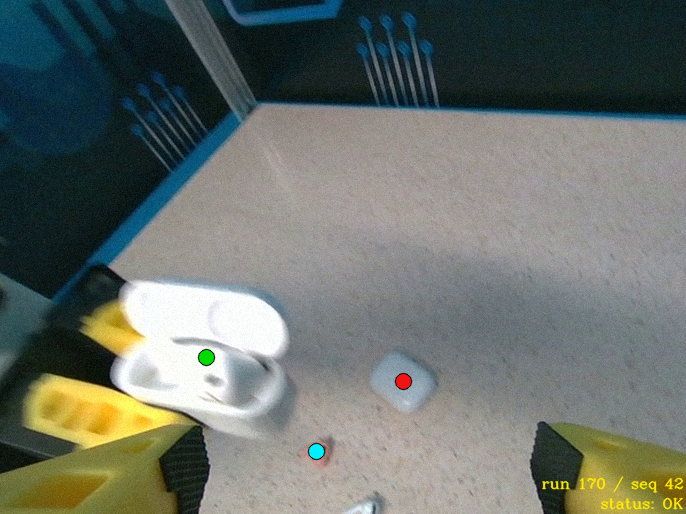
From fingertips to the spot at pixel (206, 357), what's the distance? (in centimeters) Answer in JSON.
{"result_cm": 7.1}
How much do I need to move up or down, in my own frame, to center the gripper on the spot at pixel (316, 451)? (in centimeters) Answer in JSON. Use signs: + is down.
{"down_cm": 24.4}
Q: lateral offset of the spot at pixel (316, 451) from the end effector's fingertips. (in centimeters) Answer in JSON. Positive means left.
{"left_cm": 4.3}
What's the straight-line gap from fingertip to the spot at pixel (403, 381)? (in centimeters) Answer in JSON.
{"result_cm": 32.1}
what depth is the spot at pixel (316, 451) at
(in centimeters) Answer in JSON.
{"result_cm": 40.1}
